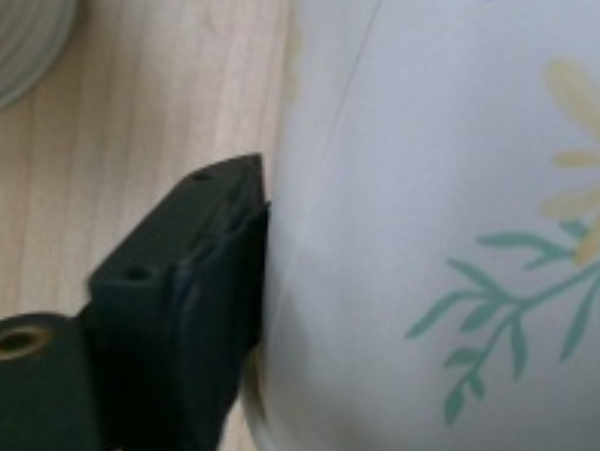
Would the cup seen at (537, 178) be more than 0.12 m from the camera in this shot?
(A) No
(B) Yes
(A)
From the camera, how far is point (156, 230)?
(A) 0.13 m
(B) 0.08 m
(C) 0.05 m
(B)
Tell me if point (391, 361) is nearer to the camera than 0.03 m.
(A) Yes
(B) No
(B)
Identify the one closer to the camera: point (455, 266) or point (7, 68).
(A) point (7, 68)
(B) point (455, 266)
(B)
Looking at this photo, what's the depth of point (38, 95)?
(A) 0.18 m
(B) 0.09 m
(A)
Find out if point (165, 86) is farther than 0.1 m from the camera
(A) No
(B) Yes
(B)
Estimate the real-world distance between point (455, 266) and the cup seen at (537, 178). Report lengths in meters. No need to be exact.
0.01 m
